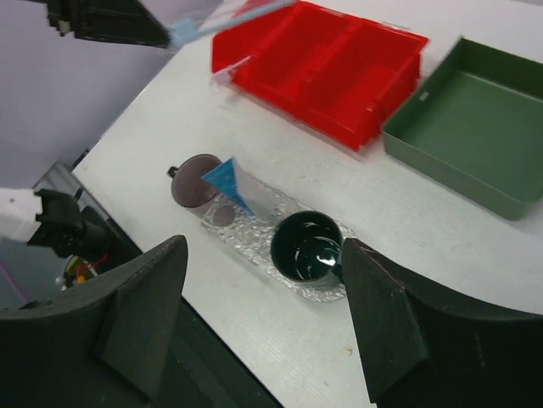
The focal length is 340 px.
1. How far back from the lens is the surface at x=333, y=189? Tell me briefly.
510mm, roughly.
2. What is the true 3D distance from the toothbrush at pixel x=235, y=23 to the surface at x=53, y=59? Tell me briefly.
Looks like 515mm.
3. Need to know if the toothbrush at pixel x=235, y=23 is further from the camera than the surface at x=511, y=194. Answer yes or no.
No.
